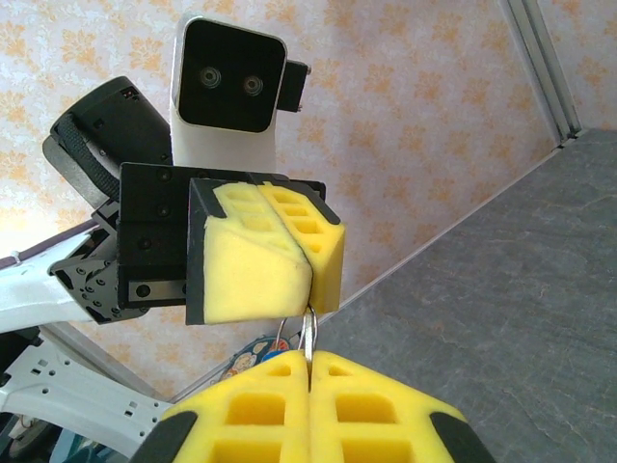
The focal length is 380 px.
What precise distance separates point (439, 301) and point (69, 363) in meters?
0.488

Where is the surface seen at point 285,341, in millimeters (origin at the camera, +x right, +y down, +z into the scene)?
(-51, 217, 721)

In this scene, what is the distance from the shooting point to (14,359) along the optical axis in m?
0.391

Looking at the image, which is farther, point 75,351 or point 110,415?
point 75,351

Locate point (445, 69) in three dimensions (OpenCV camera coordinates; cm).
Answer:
(23.5, -27.9, 66.0)

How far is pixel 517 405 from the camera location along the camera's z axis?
0.389 metres

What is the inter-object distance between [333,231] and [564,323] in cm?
41.7

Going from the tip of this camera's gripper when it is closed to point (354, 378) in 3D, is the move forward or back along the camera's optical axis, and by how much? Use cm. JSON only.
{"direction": "back", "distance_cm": 1.7}

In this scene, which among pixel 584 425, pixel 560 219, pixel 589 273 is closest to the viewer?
pixel 584 425

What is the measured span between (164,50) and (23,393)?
49.0 cm

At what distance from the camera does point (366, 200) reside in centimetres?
72.3

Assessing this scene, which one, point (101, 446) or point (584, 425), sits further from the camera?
point (101, 446)

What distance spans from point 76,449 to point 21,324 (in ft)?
2.449

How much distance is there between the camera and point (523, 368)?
1.358 feet

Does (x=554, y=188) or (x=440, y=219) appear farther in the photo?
(x=440, y=219)

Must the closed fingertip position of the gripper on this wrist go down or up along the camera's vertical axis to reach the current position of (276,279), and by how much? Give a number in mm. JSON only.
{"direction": "up", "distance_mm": 21}

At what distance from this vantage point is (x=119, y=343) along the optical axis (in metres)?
0.743

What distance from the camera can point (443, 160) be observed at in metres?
0.721

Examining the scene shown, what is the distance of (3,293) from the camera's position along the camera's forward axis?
0.296 m

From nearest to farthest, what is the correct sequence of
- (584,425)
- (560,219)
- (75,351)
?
(584,425) → (560,219) → (75,351)

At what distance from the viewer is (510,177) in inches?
29.76

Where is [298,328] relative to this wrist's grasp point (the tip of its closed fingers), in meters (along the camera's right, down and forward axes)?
(-0.029, 0.167, 0.670)

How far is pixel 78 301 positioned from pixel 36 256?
67 millimetres

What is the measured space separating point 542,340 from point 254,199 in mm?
424

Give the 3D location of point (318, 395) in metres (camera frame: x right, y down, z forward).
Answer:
(0.001, 0.031, 0.070)

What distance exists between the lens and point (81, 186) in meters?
0.235

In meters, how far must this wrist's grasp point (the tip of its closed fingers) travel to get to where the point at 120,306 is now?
0.115
